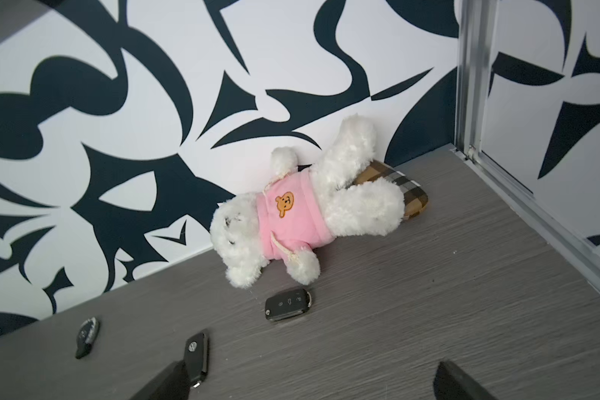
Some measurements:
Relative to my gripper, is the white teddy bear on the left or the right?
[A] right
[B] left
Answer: [B]
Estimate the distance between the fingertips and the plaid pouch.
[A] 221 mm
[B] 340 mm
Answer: [B]
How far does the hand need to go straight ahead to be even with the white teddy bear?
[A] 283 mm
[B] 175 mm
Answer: [A]
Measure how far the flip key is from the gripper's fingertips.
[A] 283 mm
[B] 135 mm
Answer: [A]
